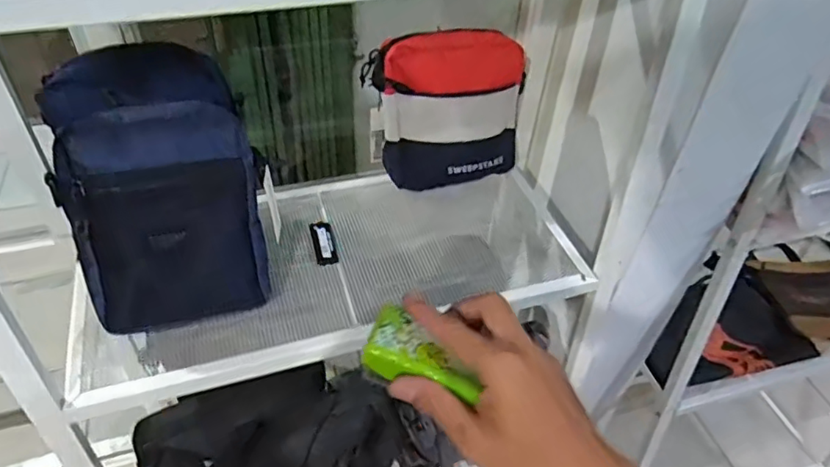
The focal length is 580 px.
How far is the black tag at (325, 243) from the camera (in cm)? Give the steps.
Edges: (319, 221), (329, 264)
True size ~ 5.1 cm
Size in pixels = sqrt((329 - 319)**2 + (264 - 221)**2) = 44 px
Depth = focal length * true size / size in pixels = 580 * 5.1 / 44 = 67.2 cm
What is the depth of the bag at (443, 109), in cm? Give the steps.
Edges: (359, 77), (526, 77)
True size ~ 19.9 cm
Size in pixels = 526 - 359 = 167 px
Depth = focal length * true size / size in pixels = 580 * 19.9 / 167 = 69.1 cm
